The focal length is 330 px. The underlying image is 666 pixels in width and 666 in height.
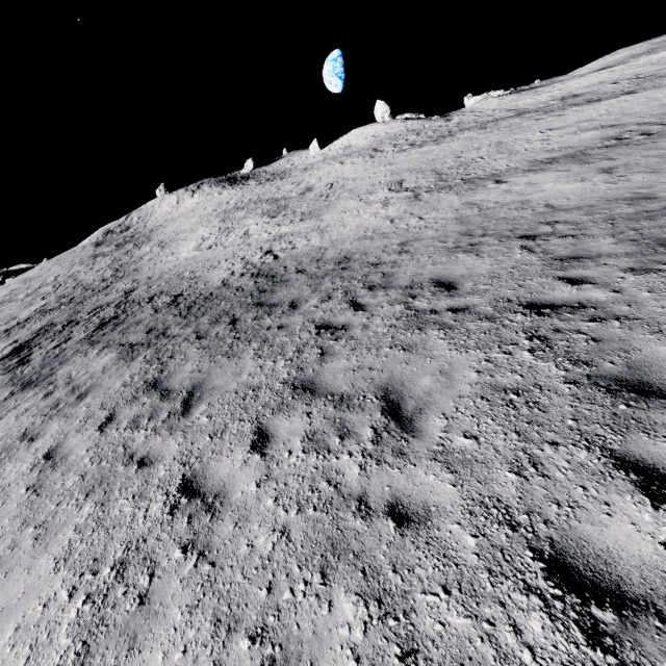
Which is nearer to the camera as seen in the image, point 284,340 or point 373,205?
point 284,340

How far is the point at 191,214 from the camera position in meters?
49.2

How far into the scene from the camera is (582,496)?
8.85 feet

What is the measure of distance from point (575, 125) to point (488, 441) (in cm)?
2378

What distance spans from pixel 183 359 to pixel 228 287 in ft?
21.5

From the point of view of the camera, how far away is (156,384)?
7.53 m

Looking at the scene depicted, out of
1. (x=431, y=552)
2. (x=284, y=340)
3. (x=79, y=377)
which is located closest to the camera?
(x=431, y=552)

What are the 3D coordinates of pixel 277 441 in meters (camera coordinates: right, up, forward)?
(-0.76, -1.48, 4.54)

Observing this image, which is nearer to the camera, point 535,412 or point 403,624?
point 403,624

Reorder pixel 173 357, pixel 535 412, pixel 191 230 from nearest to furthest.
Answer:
pixel 535 412 < pixel 173 357 < pixel 191 230

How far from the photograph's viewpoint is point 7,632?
3412mm

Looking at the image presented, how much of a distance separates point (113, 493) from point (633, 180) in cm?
1461

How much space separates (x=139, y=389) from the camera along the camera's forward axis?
757 cm

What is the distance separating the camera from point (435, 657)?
7.13 feet

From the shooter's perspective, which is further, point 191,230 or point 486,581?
point 191,230

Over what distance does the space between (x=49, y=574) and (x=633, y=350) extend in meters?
7.28

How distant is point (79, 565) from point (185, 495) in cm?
128

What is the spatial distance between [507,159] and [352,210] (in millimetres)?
8958

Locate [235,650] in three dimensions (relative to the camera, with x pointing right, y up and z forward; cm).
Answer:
(-76, -247, 258)

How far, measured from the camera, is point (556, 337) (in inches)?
179

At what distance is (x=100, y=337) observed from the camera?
1320 centimetres

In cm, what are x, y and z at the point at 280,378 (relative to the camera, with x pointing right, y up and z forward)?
(-95, -82, 600)

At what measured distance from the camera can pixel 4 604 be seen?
3.73 m
